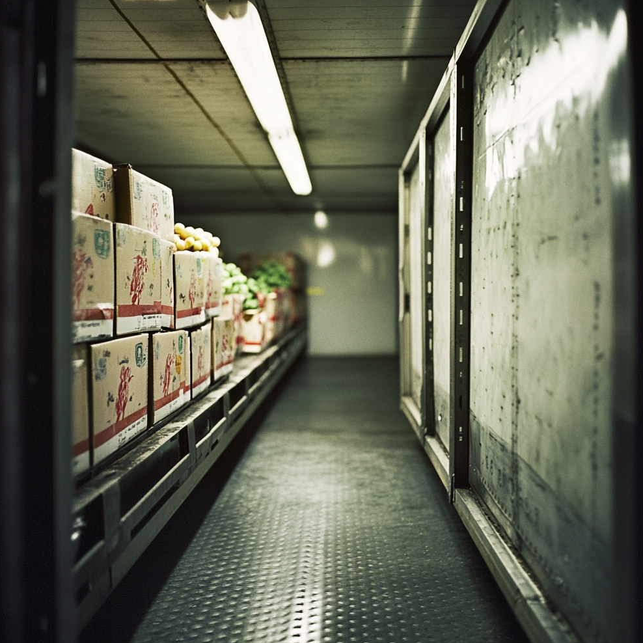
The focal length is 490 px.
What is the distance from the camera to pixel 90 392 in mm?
1533

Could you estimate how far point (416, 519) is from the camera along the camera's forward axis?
2.71 metres

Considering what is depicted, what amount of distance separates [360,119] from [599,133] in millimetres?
3929

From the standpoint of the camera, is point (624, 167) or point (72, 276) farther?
point (72, 276)

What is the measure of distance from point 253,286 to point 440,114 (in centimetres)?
271

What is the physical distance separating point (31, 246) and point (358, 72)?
3.28 m

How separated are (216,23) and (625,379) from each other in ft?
9.15

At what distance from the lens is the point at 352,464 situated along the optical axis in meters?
3.61

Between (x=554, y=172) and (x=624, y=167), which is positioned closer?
(x=624, y=167)

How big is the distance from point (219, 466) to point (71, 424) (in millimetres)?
2594

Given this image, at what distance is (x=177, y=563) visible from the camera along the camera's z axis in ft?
7.38

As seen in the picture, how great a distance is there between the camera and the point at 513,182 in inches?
69.3

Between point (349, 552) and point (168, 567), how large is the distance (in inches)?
32.5

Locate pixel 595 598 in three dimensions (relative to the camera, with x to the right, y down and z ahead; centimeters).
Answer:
(66, 67, 120)

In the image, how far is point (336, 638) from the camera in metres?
1.73

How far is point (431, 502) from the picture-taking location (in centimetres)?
295

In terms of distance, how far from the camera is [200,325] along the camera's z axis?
2.90m

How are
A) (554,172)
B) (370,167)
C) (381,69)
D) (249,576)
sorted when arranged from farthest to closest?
(370,167) → (381,69) → (249,576) → (554,172)

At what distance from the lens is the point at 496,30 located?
1943 millimetres

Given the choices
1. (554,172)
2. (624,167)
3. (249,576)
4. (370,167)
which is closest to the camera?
(624,167)

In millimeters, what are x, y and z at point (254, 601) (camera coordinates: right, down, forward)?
(-263, 1102, 1959)

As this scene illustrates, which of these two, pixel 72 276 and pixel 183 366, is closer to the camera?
pixel 72 276

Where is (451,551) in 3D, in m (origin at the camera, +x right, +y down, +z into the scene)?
(0.62, 1.09, 2.36)
